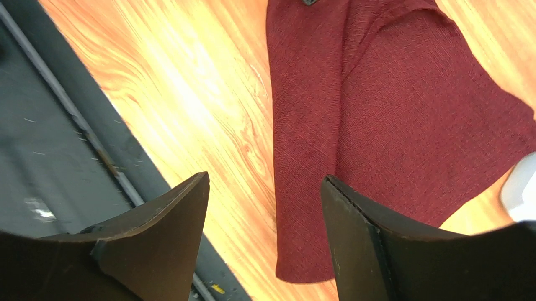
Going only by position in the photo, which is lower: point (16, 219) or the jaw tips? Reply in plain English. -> In the photo, point (16, 219) appears lower than the jaw tips.
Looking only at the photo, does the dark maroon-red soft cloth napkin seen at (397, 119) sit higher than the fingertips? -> Yes.
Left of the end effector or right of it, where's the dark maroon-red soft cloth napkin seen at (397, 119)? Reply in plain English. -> Hmm, right.
